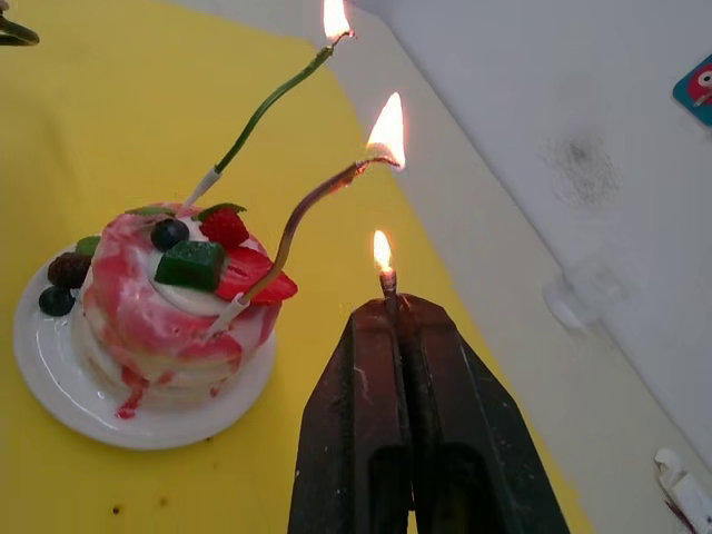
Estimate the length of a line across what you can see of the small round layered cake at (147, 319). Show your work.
True size: about 9.4 cm
Edges: (87, 363), (258, 241)
Size in the image = sqrt((258 - 87)^2 + (363 - 241)^2) = 210 px
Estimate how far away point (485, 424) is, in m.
0.063
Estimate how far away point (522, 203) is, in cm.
66.0
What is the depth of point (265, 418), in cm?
24.5
